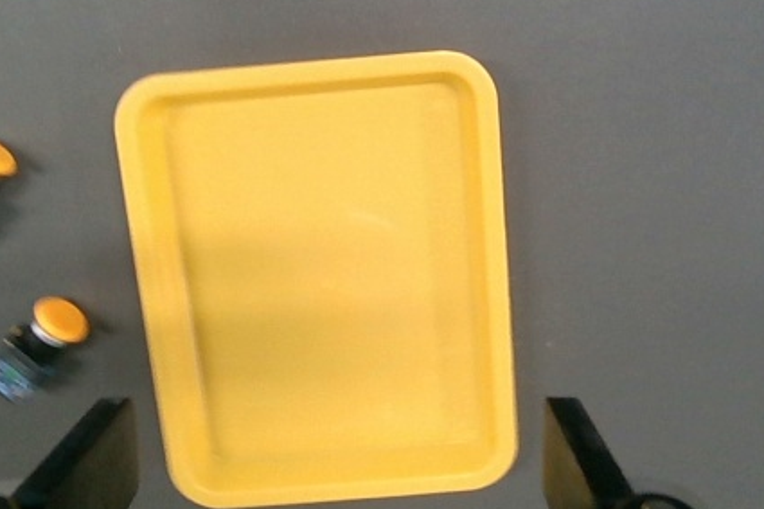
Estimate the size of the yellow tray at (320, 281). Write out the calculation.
Real size ≈ 33.4 cm
Edges: (302, 63), (337, 501)
Size in pixels = √((337 − 302)² + (501 − 63)²) = 439 px
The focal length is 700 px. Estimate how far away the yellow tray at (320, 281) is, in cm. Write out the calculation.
Distance from the camera = focal length × real size / size in pixels = 700 × 33.4 / 439 = 53.3 cm
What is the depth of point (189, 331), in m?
0.54
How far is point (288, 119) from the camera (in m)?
0.51
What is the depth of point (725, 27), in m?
0.50
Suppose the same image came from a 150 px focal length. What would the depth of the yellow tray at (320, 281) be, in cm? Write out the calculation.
Distance from the camera = focal length × real size / size in pixels = 150 × 33.4 / 439 = 11.4 cm
